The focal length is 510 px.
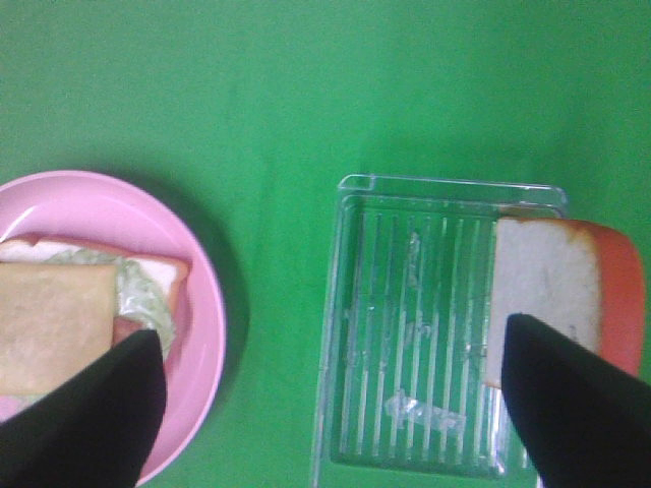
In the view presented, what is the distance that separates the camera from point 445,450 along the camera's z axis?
1.123 feet

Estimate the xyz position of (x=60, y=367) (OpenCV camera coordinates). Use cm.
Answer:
(-16.6, 8.9, 32.2)

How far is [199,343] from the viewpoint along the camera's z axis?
0.338 meters

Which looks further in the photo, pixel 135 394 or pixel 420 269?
pixel 420 269

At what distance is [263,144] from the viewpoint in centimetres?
35.2

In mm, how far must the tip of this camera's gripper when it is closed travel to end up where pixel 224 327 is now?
212

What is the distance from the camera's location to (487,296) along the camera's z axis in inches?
13.47

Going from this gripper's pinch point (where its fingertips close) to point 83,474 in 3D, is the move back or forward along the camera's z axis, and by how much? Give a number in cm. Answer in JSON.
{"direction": "back", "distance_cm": 3.9}

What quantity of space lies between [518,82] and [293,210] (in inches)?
6.89

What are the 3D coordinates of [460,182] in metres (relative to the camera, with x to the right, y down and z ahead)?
(0.087, -0.028, 0.328)

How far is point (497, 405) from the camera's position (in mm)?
341

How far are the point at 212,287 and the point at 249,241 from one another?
47 millimetres

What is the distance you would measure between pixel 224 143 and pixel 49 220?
129mm

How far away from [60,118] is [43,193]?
56 millimetres

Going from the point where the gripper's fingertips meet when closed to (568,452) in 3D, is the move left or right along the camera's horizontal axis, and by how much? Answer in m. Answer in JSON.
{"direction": "right", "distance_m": 0.045}

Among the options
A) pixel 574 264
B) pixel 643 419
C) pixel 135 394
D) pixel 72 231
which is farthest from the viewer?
pixel 72 231

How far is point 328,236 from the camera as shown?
13.75 inches

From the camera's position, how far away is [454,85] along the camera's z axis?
1.141ft

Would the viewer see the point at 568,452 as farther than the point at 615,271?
No

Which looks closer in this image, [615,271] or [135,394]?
[135,394]

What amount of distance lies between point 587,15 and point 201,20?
0.262 metres

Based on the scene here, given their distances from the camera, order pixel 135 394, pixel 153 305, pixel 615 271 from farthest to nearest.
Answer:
pixel 153 305 → pixel 615 271 → pixel 135 394

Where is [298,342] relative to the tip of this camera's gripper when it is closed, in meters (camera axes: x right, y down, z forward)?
(-0.019, 0.049, 0.228)

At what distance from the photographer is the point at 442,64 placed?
348 millimetres

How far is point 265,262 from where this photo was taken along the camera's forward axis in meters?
0.351

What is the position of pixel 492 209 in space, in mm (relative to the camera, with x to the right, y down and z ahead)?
(113, -10, 345)

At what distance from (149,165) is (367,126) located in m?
0.154
